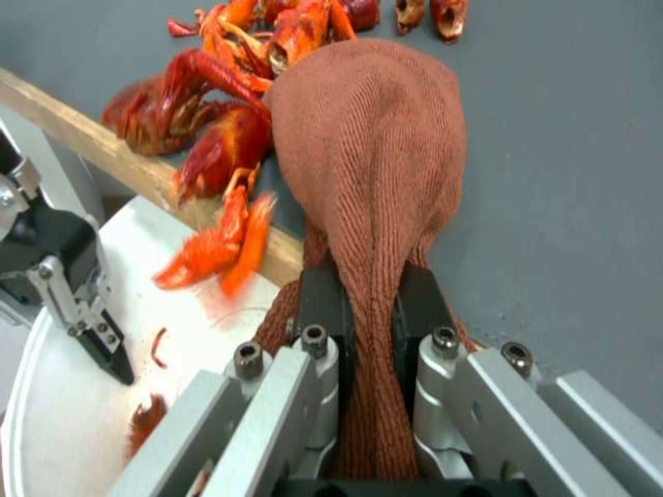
pixel (581, 157) depth from viewpoint: 18.8 centimetres
pixel (548, 89)-pixel (591, 229) closer to camera: pixel (591, 229)
camera-to-pixel (356, 226) distance: 11.4 centimetres
closer one (pixel (61, 406), pixel (410, 203)): pixel (410, 203)
